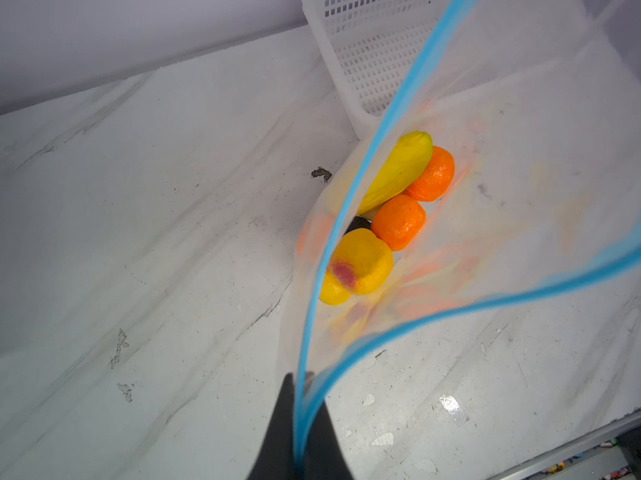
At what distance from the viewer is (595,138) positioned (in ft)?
1.568

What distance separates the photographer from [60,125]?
42.0cm

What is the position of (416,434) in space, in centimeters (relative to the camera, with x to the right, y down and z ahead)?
(12.2, 23.4, 36.0)

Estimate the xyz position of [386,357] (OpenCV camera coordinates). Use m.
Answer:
(0.088, 0.150, 0.378)

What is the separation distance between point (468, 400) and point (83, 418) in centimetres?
50.5

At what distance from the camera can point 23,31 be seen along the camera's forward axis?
364 millimetres

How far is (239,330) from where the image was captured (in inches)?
14.63

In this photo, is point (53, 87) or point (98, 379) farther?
point (53, 87)

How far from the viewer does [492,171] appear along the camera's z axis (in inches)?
17.75

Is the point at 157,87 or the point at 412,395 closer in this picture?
the point at 412,395

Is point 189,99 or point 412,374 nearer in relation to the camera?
point 412,374

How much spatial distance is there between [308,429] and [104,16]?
58.7 centimetres

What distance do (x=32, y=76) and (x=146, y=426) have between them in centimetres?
55.5

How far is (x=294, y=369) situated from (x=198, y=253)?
206 millimetres

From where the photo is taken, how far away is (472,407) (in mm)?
372

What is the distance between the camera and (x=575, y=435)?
37.4cm

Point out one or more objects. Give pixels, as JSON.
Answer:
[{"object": "zipper", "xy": [307, 333]}]

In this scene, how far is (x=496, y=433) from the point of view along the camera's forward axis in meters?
0.367
